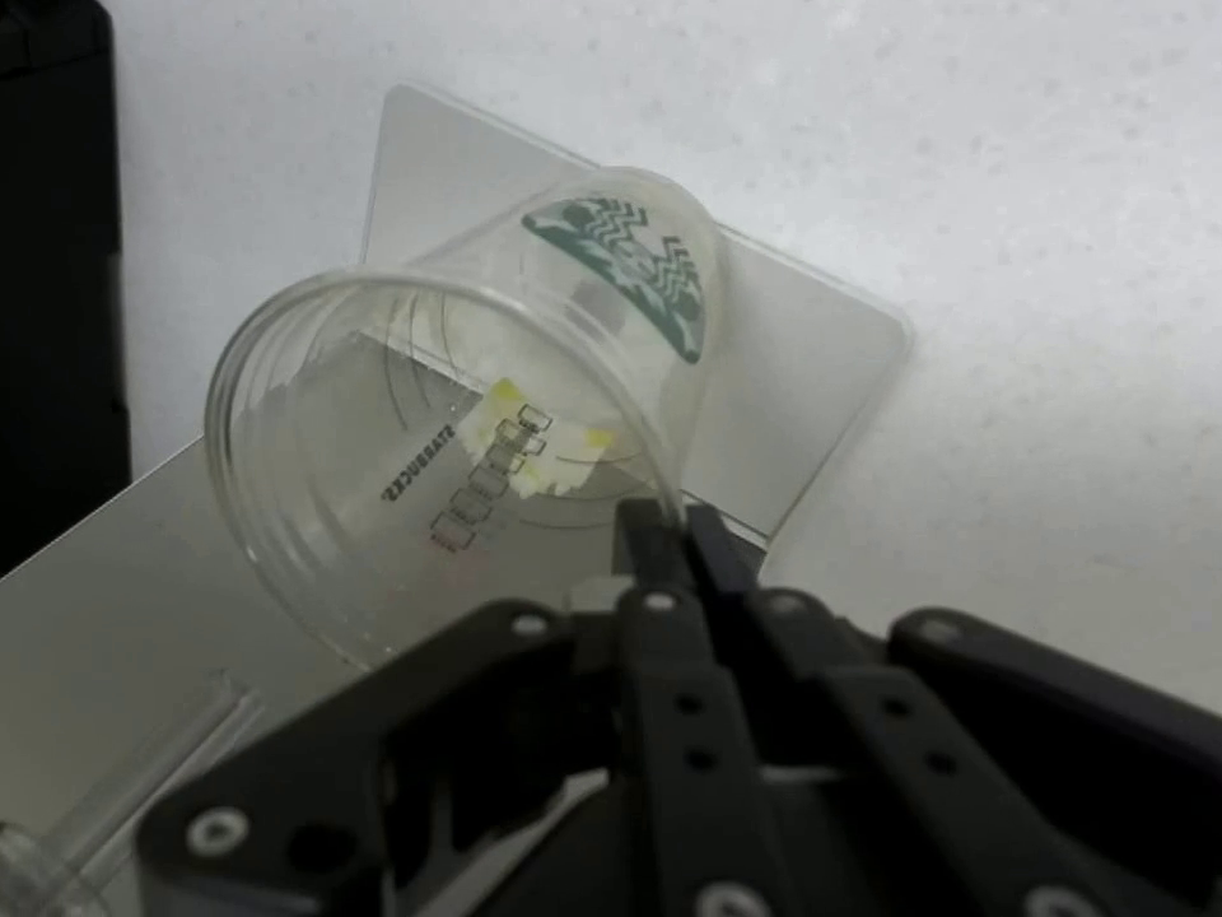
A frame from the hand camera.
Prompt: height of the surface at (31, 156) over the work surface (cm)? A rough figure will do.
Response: 4 cm

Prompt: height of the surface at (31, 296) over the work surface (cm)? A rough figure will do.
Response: 5 cm

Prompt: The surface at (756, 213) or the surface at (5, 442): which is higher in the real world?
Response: the surface at (5, 442)

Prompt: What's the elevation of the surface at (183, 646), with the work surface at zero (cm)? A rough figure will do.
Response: 17 cm

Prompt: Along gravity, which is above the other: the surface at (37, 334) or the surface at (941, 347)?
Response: the surface at (37, 334)

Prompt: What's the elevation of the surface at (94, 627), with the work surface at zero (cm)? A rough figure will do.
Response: 18 cm

